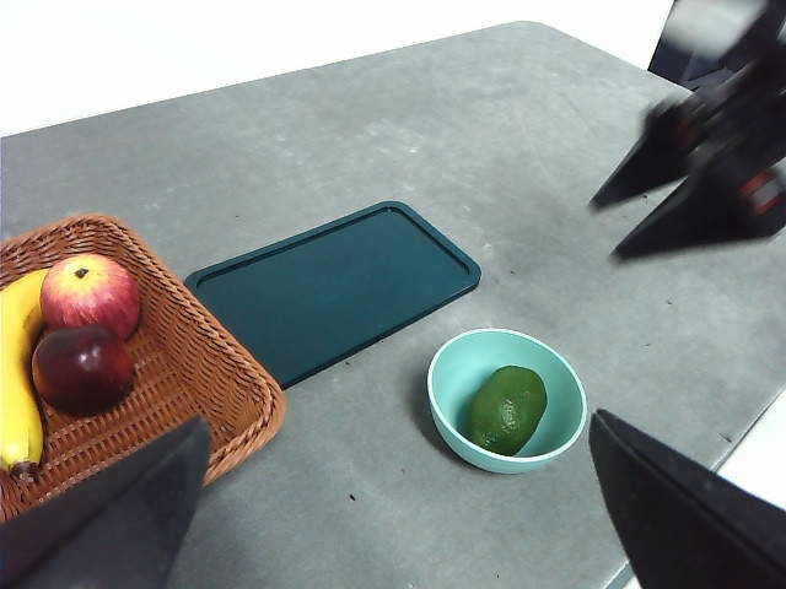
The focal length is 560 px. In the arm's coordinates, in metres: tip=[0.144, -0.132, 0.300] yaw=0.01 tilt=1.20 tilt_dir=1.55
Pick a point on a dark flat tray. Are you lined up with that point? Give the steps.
Dark flat tray: at (333, 288)
Going straight down, the gripper lands: below the image
Error right in the image ≈ -0.052 m
Error up in the image ≈ 0.338 m
Image right, in the arm's axes = (cos(yaw), sin(yaw)) = (cos(0.01), sin(0.01)) = (1.000, 0.010)
Image up, in the arm's axes = (-sin(yaw), cos(yaw)) = (-0.010, 1.000)
Move = error right × image right + error up × image up = -0.052 × (1.000, 0.010) + 0.338 × (-0.010, 1.000) = (-0.055, 0.337) m
Target = tip + move = (0.144, -0.132) + (-0.055, 0.337) = (0.089, 0.205) m
Length of the move = √((-0.055)² + 0.337²) = 0.341 m
Lined up (within 0.02 m)? 0.341 ≥ 0.02, so no
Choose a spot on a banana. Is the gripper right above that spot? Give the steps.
Banana: at (15, 382)
Going straight down, the gripper lands: below the image
Error right in the image ≈ -0.256 m
Error up in the image ≈ 0.179 m
Image right, in the arm's axes = (cos(yaw), sin(yaw)) = (cos(0.01), sin(0.01)) = (1.000, 0.010)
Image up, in the arm's axes = (-sin(yaw), cos(yaw)) = (-0.010, 1.000)
Move = error right × image right + error up × image up = -0.256 × (1.000, 0.010) + 0.179 × (-0.010, 1.000) = (-0.258, 0.176) m
Target = tip + move = (0.144, -0.132) + (-0.258, 0.176) = (-0.114, 0.044) m
Length of the move = √((-0.258)² + 0.176²) = 0.312 m
Lined up (within 0.02 m)? 0.312 ≥ 0.02, so no
